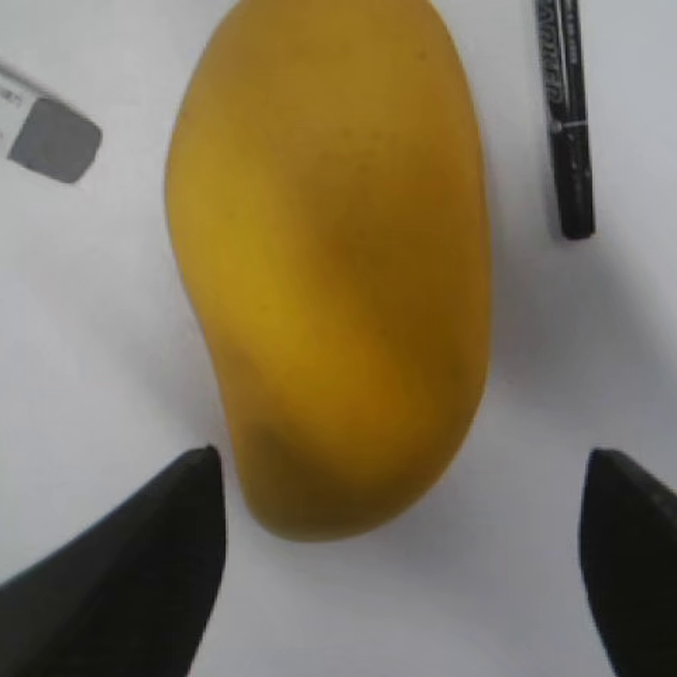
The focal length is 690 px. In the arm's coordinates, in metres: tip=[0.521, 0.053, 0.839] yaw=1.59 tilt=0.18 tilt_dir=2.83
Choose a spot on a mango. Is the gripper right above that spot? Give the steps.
Mango: at (327, 196)
Going straight down, the gripper lands at: (395, 466)
Gap right in the picture ~ -0.012 m
Gap up in the picture ~ 0.050 m
Picture right, in the arm's axes = (cos(yaw), sin(yaw)) = (cos(1.59), sin(1.59)) = (-0.019, 1.000)
Picture up, in the arm's axes = (-sin(yaw), cos(yaw)) = (-1.000, -0.019)
Move = gap right * picture right + gap up * picture up = -0.012 * (-0.019, 1.000) + 0.050 * (-1.000, -0.019) = (-0.050, -0.013) m
Target = tip + move = (0.521, 0.053) + (-0.050, -0.013) = (0.471, 0.040) m
Distance to move = sqrt((-0.050)**2 + (-0.013)**2) = 0.052 m
Lined up (within 0.02 m)? 0.052 >= 0.02, so no
